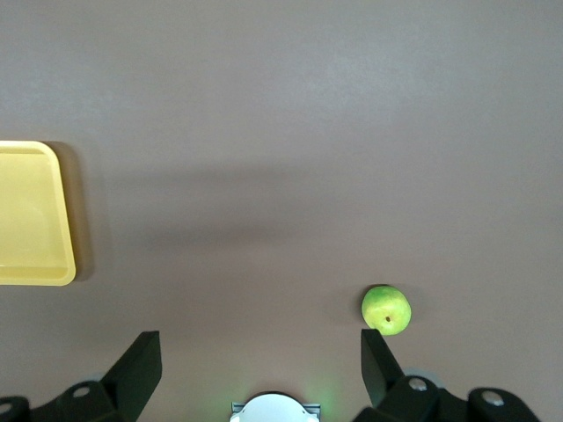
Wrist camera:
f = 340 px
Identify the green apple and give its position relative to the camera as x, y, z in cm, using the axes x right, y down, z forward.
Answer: (17.2, 16.2, 57.3)
